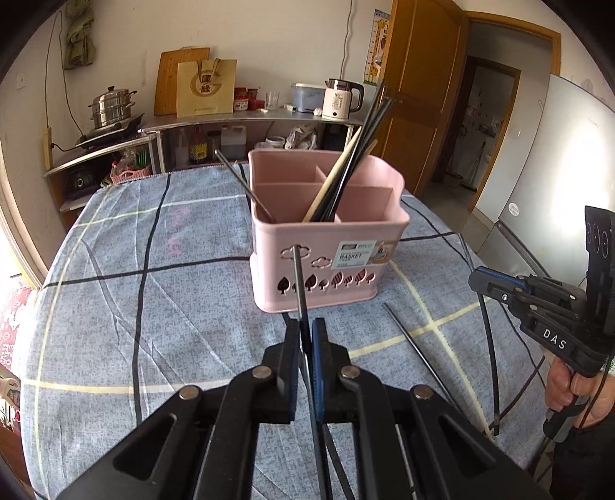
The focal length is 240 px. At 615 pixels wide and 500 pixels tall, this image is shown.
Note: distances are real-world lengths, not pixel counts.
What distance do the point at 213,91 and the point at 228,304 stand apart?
121.3 cm

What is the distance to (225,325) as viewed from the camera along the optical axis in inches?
8.75

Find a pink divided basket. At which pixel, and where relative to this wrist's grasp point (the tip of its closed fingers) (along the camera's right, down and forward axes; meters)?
[326, 238], offset (0.019, -0.056, 0.065)

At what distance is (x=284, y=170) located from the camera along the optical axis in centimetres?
23.4

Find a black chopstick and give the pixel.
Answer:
(298, 277)

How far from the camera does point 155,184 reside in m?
0.409

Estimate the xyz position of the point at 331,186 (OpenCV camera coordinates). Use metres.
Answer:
(0.024, -0.070, 0.205)

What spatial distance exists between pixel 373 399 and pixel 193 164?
154.6 centimetres

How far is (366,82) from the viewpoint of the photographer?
1307 millimetres

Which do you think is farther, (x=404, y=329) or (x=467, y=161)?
(x=467, y=161)

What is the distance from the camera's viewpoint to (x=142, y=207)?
35.2cm

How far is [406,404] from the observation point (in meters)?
0.063

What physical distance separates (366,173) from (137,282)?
308 mm

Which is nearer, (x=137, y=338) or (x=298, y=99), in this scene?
(x=137, y=338)

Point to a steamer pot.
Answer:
[111, 107]

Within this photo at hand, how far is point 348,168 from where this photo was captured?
0.192 metres

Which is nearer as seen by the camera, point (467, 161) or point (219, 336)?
point (219, 336)

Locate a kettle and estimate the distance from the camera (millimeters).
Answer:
[340,100], 992 millimeters

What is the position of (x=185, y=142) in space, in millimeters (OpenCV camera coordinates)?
(-705, -727, 1147)

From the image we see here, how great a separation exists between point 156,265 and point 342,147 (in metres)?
1.308

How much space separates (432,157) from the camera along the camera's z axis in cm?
153.6
